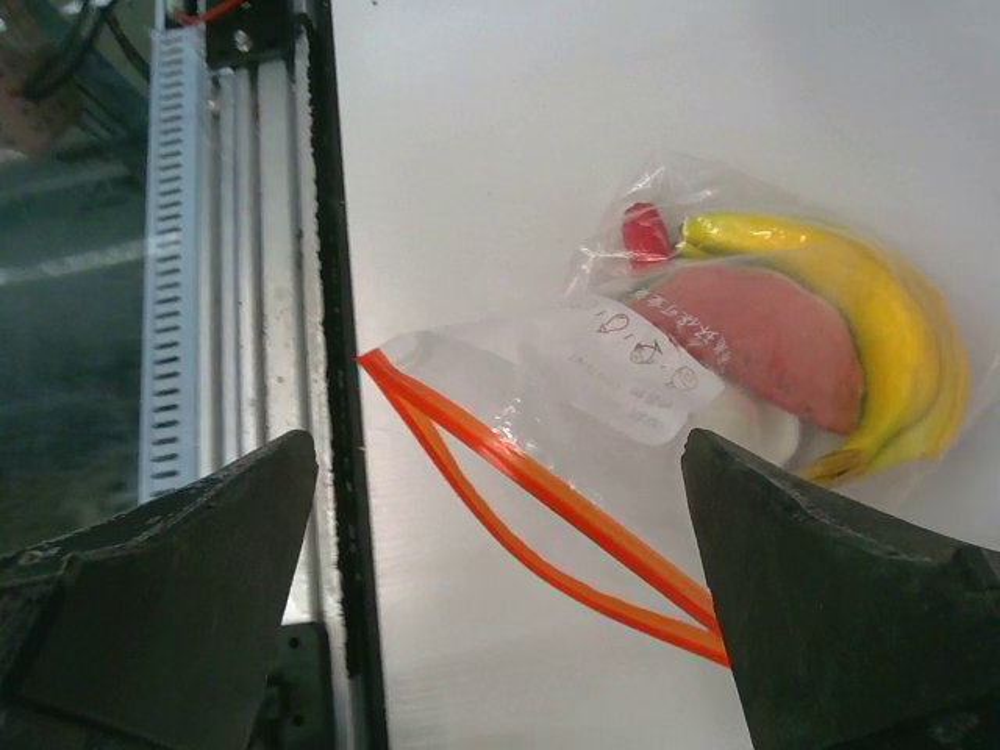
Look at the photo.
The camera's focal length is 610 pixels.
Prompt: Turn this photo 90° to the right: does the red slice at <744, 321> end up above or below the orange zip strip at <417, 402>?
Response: below

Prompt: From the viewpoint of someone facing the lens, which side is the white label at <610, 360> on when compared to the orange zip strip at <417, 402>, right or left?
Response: left

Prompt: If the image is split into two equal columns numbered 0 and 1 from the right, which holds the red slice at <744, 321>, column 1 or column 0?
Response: column 0

